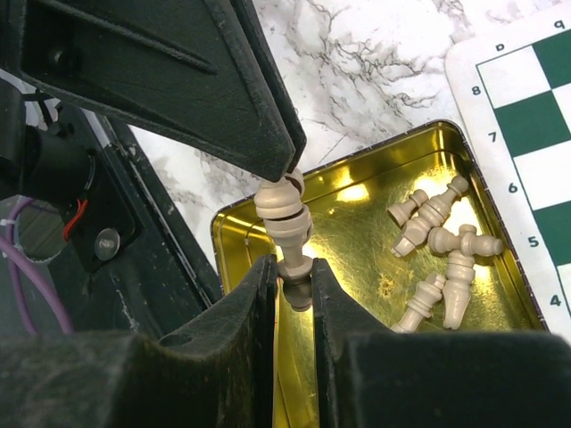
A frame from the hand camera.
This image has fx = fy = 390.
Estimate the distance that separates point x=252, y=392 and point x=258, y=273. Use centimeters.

around 4.8 cm

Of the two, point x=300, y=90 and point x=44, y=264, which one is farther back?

point x=44, y=264

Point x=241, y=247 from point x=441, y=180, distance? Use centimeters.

around 14.9 cm

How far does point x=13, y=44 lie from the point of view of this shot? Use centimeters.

around 10.9 cm

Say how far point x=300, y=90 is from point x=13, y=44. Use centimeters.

around 24.0 cm

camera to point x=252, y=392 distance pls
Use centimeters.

around 7.7 cm

